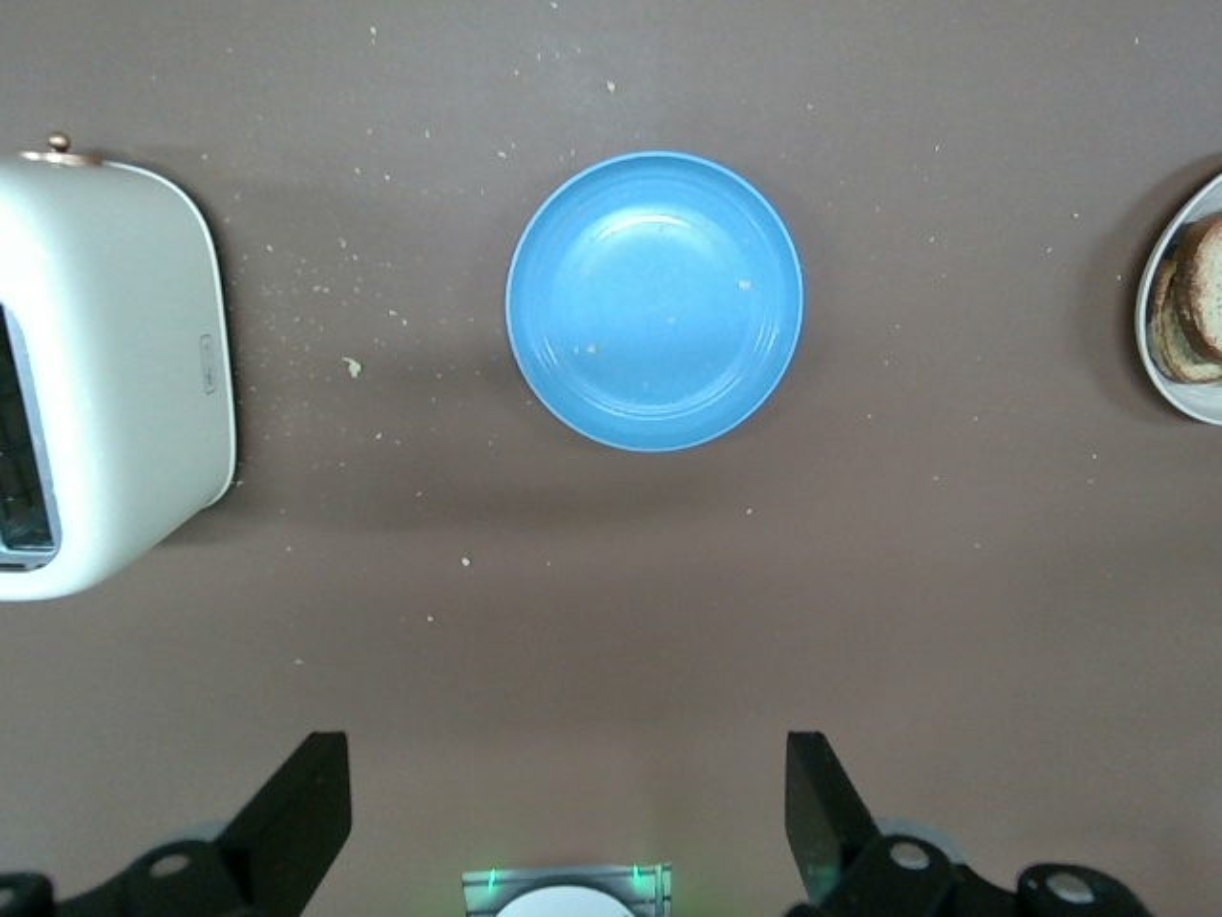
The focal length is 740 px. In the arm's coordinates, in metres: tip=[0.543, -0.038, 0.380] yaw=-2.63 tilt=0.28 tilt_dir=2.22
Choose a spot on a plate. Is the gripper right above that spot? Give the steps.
Plate: at (655, 285)
Where the gripper would land: (579, 360)
Gap right in the image ~ 0.054 m
Gap up in the image ~ 0.050 m
Image right, in the arm's axes = (cos(yaw), sin(yaw)) = (cos(-2.63), sin(-2.63)) = (-0.872, -0.490)
Image up, in the arm's axes = (-sin(yaw), cos(yaw)) = (0.490, -0.872)
Move = gap right * image right + gap up * image up = 0.054 * (-0.872, -0.490) + 0.050 * (0.490, -0.872) = (-0.023, -0.070) m
Target = tip + move = (0.543, -0.038) + (-0.023, -0.070) = (0.520, -0.108) m
Length of the move = sqrt((-0.023)**2 + (-0.070)**2) = 0.074 m
Lined up (within 0.02 m)? 0.074 >= 0.02, so no
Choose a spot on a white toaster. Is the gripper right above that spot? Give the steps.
White toaster: at (117, 390)
Where the gripper would land: (579, 360)
Gap right in the image ~ -0.237 m
Gap up in the image ~ 0.022 m, after correcting for the viewing angle (in raw pixels, the point is below the landing spot)
Image right, in the arm's axes = (cos(yaw), sin(yaw)) = (cos(-2.63), sin(-2.63)) = (-0.872, -0.490)
Image up, in the arm's axes = (-sin(yaw), cos(yaw)) = (0.490, -0.872)
Move = gap right * image right + gap up * image up = -0.237 * (-0.872, -0.490) + 0.022 * (0.490, -0.872) = (0.217, 0.097) m
Target = tip + move = (0.543, -0.038) + (0.217, 0.097) = (0.760, 0.059) m
Length of the move = sqrt(0.217**2 + 0.097**2) = 0.238 m
Lined up (within 0.02 m)? 0.238 >= 0.02, so no
